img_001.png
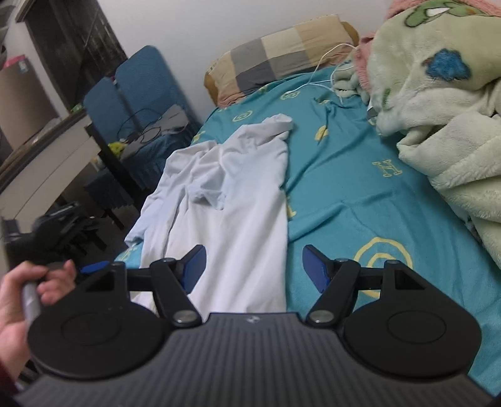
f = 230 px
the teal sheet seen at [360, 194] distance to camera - 32.1 cm
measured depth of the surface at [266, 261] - 26.7 cm
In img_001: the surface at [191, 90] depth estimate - 130.0 cm
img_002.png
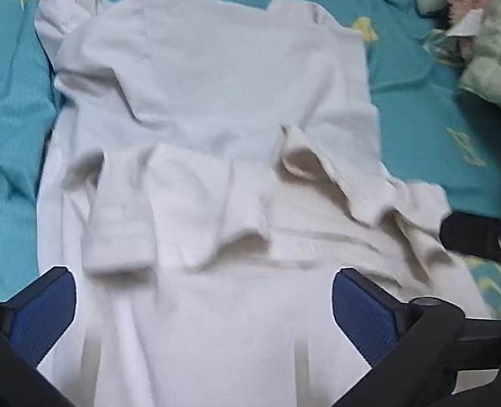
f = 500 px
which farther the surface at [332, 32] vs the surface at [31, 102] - the surface at [332, 32]
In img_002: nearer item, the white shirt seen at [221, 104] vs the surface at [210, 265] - the surface at [210, 265]
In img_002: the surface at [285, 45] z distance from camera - 37.8 cm
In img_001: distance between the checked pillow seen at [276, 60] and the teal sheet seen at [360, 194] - 83.2 cm
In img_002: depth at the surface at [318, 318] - 25.3 cm
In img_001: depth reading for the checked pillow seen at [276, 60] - 90.2 cm
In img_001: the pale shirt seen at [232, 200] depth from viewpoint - 37.2 cm
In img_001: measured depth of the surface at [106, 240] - 144.3 cm
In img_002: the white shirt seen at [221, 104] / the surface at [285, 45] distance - 8.1 cm
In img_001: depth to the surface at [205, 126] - 91.7 cm
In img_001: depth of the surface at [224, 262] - 28.9 cm
